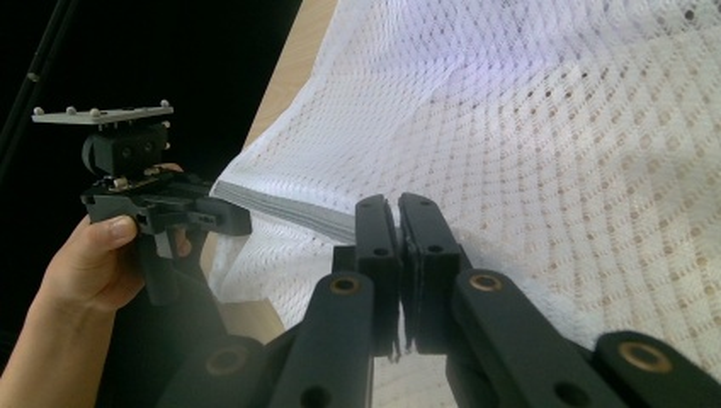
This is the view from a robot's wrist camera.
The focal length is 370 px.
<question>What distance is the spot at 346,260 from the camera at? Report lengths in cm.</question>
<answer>8.9</answer>
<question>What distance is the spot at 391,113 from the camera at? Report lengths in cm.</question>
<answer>21.5</answer>
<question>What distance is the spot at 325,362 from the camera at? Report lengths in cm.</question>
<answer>5.2</answer>
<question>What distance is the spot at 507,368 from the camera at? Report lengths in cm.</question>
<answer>5.0</answer>
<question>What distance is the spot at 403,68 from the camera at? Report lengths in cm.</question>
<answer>22.1</answer>
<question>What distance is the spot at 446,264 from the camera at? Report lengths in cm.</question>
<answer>7.5</answer>
